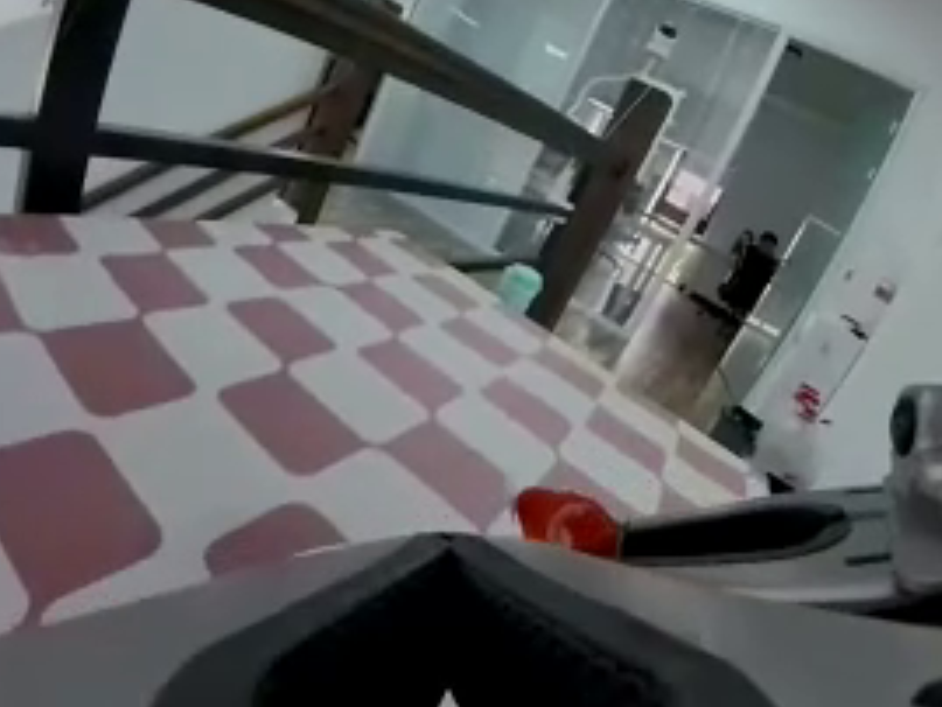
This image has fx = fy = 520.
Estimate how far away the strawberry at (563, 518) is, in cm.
16.2
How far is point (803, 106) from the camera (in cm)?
290.5
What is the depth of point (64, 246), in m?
0.35
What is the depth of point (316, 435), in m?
0.30
